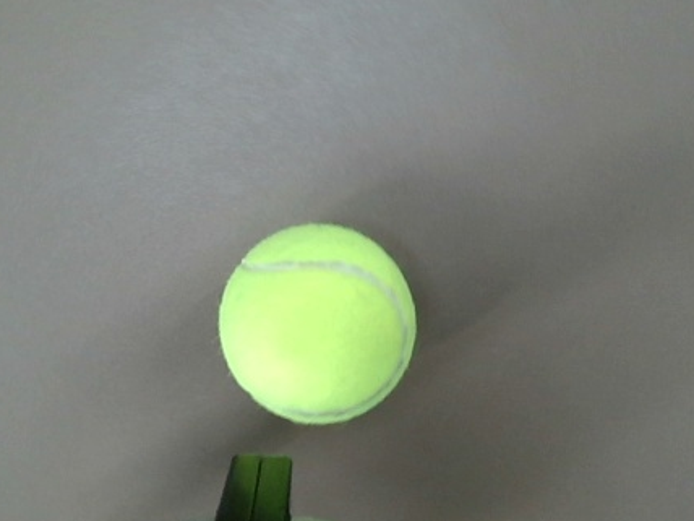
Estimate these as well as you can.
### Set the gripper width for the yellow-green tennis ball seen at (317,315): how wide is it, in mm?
About 62 mm

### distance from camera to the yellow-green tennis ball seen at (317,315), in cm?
About 18.8 cm

